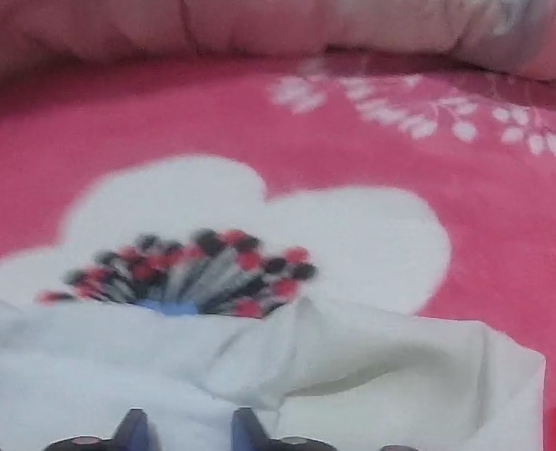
Looking through the camera, point (11, 420) is about 6 inches away.
In this photo, of point (486, 356) and point (21, 186), the one closer to the camera is point (486, 356).
The range from the camera to point (303, 287) is 8 inches.
A straight line from point (486, 356) to point (11, 420) would be 8 inches long.
Comparing how far point (214, 247) and point (372, 334) are from the camera, the nearer is point (372, 334).
The distance between the lens and point (348, 360) is 6 inches.
